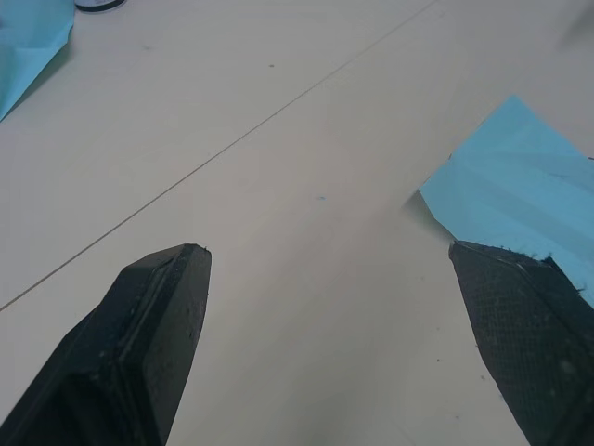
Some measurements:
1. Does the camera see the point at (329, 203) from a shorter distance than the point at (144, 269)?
nope
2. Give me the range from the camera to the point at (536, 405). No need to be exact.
7 cm
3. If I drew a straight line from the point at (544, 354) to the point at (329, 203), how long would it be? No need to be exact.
21 cm
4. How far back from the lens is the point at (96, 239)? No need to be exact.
25 cm
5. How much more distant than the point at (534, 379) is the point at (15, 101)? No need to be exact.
25 cm
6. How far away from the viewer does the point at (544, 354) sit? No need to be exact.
6 cm
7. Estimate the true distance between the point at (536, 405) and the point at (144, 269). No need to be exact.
8 cm
